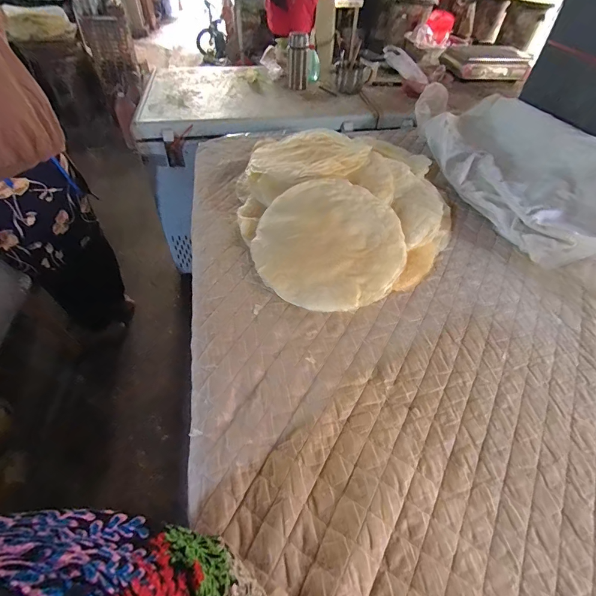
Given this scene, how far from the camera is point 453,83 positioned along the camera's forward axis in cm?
150.5

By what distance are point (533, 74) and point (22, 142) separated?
58.36 inches

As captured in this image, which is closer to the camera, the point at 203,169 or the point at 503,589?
the point at 503,589

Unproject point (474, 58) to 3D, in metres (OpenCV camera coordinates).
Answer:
(0.812, -1.102, 1.581)

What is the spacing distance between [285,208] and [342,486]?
62.9 cm

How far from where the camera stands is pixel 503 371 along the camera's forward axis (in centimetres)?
66.8

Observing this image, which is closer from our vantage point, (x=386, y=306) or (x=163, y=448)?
(x=386, y=306)

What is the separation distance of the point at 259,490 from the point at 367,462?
0.176 metres

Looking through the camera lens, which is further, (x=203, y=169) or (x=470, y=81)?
(x=470, y=81)

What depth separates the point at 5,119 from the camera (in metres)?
0.859

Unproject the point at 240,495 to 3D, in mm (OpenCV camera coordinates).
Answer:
(-87, 296, 515)

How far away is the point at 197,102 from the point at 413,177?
37.71 inches

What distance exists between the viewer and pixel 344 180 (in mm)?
890

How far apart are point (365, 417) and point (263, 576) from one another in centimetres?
27.4

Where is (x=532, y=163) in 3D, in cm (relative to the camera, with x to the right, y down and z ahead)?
(71.9, -41.1, 105.5)

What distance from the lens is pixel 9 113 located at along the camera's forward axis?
86.6 centimetres

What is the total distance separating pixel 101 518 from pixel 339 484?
1.262ft

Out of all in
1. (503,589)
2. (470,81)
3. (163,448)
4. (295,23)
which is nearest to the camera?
(503,589)

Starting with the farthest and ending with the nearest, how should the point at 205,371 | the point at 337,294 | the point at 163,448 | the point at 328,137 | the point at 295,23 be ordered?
the point at 295,23
the point at 163,448
the point at 328,137
the point at 337,294
the point at 205,371

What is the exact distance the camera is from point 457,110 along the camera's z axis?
1.459 meters

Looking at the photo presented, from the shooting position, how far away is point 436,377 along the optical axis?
65.9 centimetres

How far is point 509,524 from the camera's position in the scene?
1.669ft

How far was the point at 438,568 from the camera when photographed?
0.469 m
